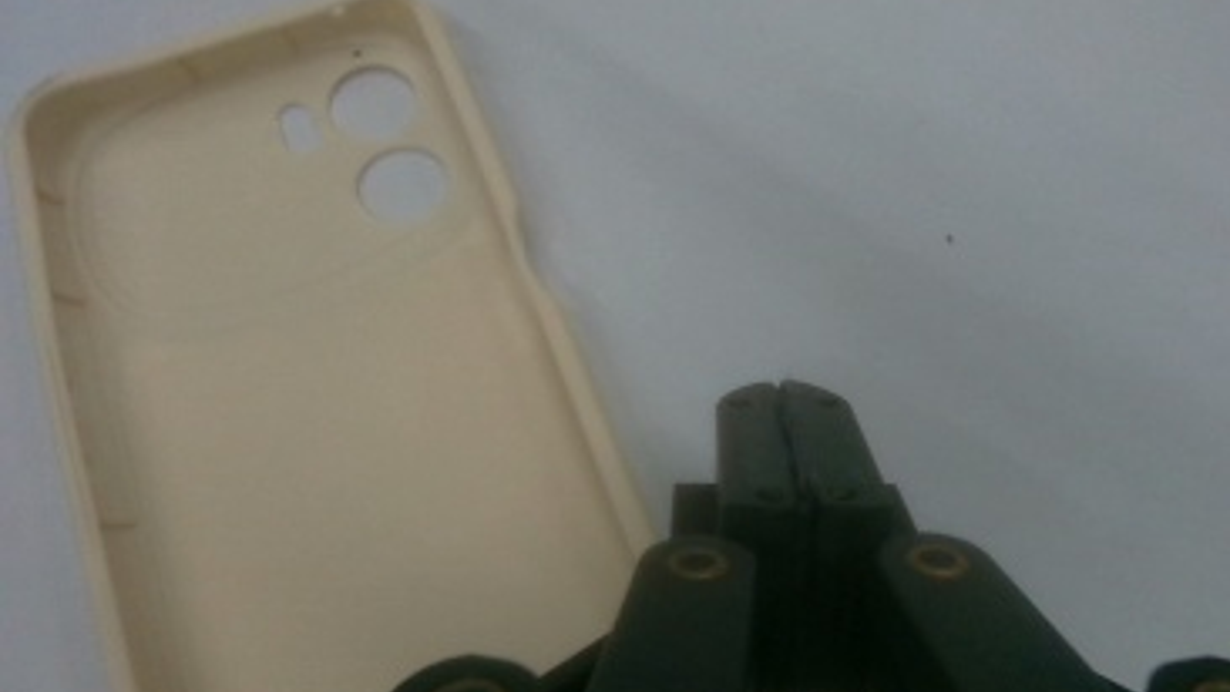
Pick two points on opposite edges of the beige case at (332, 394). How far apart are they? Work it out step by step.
Physical span: about 8.9 cm
Endpoints: (72, 468), (563, 329)
Apparent span = sqrt((563 - 72)^2 + (468 - 329)^2) = 510 px
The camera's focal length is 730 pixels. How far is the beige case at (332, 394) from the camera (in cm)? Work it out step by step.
Distance = focal length * physical span / apparent span = 730 * 8.9 / 510 = 12.7 cm
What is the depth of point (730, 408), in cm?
9.8
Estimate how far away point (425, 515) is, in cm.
12.4
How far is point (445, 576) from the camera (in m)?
0.121
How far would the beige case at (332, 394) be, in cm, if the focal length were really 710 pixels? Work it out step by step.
Distance = focal length * physical span / apparent span = 710 * 8.9 / 510 = 12.4 cm
